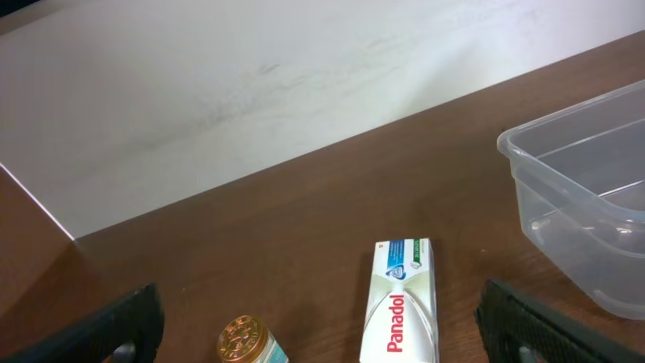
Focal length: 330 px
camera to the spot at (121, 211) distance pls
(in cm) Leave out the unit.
65.4
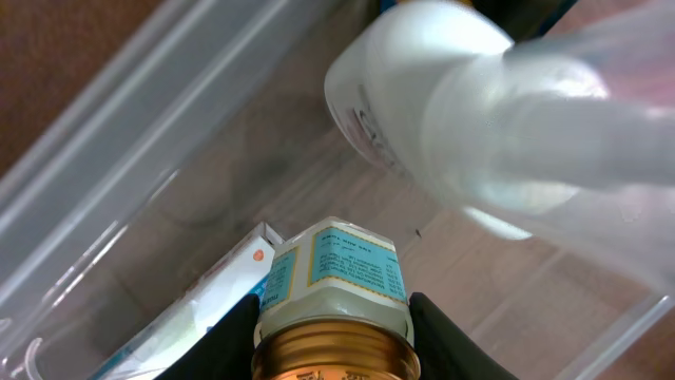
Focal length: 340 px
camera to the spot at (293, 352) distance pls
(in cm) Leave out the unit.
6.6
